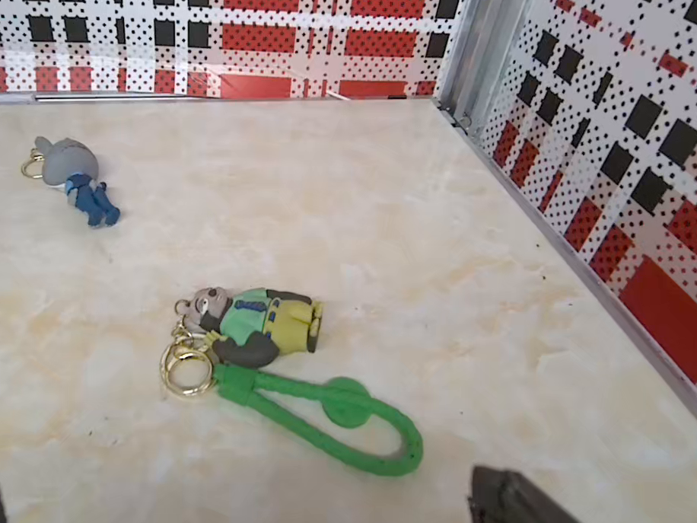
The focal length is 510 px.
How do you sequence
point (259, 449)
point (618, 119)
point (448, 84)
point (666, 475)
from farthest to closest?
point (448, 84)
point (618, 119)
point (666, 475)
point (259, 449)

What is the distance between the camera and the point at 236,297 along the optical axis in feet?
0.827

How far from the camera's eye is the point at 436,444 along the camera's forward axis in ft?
0.800

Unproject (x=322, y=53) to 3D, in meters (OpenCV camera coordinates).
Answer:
(-0.027, -0.184, 0.482)

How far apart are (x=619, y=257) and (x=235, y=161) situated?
0.270m

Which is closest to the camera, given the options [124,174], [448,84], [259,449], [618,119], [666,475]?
[259,449]

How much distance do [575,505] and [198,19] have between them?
1.369 feet

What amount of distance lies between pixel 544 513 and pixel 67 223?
28.6 cm

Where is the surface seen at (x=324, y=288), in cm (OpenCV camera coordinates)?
(-1.6, 1.4, 29.5)

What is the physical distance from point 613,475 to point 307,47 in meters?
0.379

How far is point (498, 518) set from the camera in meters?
0.098

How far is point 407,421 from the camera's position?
0.789 ft

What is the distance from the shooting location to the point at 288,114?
42.6cm

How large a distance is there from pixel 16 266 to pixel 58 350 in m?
0.066

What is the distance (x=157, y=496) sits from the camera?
195 millimetres

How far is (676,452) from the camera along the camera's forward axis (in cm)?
26.5

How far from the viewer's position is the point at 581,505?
0.792 feet

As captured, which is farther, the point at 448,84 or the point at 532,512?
the point at 448,84

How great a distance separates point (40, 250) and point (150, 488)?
0.150 meters

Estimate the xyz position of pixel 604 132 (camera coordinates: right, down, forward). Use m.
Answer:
(0.170, -0.085, 0.397)

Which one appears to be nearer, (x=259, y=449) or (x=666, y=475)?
(x=259, y=449)

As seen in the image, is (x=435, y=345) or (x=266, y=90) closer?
(x=435, y=345)

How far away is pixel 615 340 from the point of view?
12.02 inches
